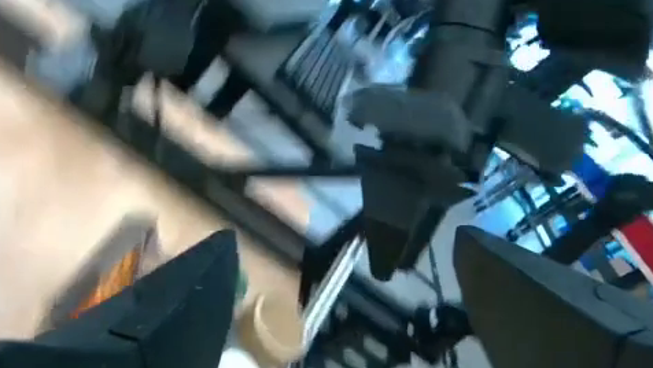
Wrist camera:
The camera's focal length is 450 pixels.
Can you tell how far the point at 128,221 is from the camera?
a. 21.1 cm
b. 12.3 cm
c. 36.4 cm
c
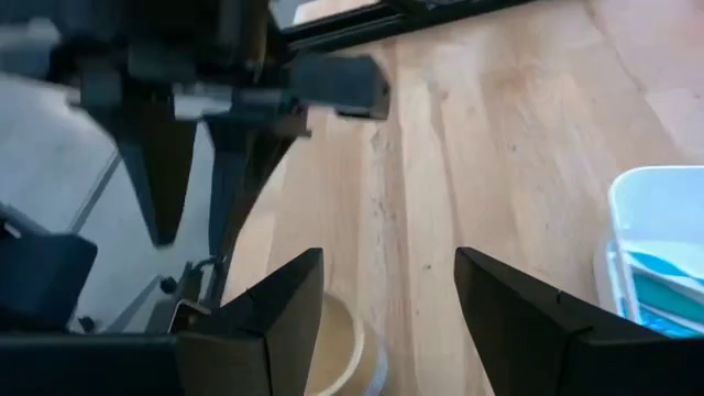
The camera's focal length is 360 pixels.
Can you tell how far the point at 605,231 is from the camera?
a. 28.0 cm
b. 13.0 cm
a
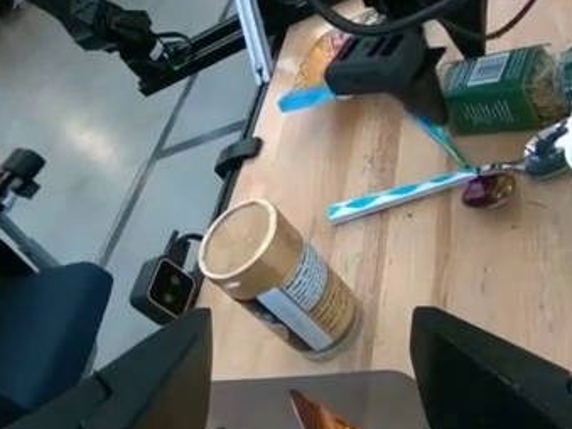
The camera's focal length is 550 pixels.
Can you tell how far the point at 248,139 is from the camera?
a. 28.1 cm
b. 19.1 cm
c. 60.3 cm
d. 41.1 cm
c
